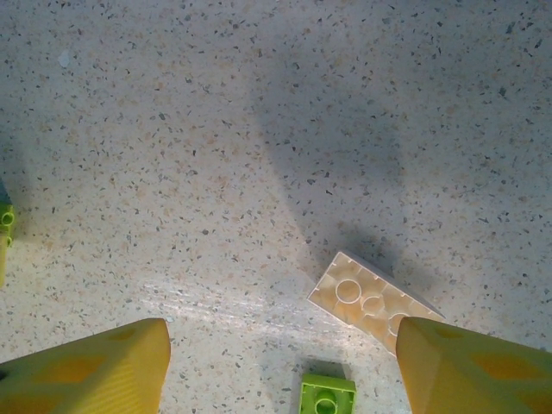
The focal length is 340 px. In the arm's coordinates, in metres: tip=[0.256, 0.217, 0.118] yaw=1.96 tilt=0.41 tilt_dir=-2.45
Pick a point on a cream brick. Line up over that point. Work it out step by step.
Cream brick: pixel (371, 302)
Where the gripper would land: (305, 257)
Gap right in the image ~ 0.035 m
Gap up in the image ~ -0.019 m
Image right, in the arm's axes = (cos(yaw), sin(yaw)) = (cos(1.96), sin(1.96)) = (-0.379, 0.925)
Image up, in the arm's axes = (-sin(yaw), cos(yaw)) = (-0.925, -0.379)
Move = gap right * image right + gap up * image up = 0.035 * (-0.379, 0.925) + (-0.019) * (-0.925, -0.379) = (0.004, 0.040) m
Target = tip + move = (0.256, 0.217) + (0.004, 0.040) = (0.260, 0.257) m
Distance to move = sqrt(0.004**2 + 0.040**2) = 0.040 m
Lined up before the move (within 0.02 m)? 0.040 >= 0.02, so no
